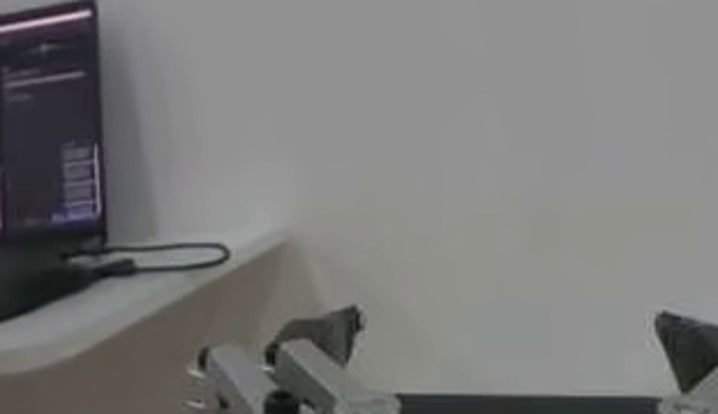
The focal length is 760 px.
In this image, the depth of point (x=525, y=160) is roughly 71.5 centimeters.
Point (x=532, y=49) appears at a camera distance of 69.9 centimeters.
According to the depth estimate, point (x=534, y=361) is 74.1 centimeters from the camera.
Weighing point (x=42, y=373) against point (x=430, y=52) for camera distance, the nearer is point (x=430, y=52).
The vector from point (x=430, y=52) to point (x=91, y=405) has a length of 55.0 centimeters.
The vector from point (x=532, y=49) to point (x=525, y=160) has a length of 10.6 centimeters.
